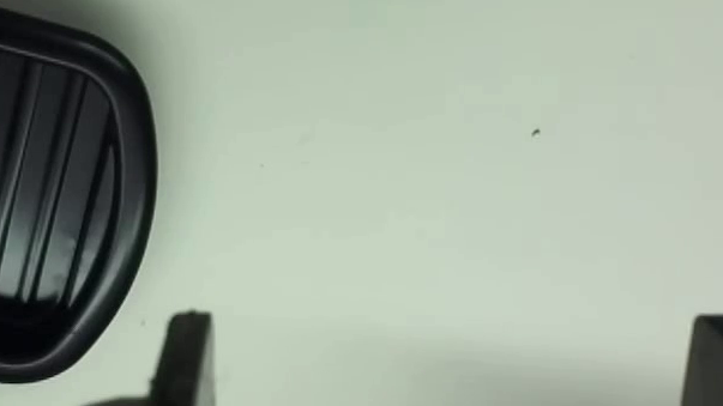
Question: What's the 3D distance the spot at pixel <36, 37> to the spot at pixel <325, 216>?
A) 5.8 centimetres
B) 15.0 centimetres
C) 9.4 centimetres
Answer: B) 15.0 centimetres

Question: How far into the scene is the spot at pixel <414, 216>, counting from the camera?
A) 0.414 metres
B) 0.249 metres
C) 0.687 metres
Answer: A) 0.414 metres

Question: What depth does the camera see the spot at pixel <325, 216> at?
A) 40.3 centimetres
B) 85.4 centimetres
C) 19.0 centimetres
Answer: A) 40.3 centimetres

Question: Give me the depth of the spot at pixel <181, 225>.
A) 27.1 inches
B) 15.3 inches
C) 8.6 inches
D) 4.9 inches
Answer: B) 15.3 inches

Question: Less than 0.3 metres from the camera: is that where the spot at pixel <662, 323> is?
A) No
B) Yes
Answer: A) No

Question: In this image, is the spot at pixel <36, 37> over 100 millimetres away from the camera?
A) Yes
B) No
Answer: A) Yes

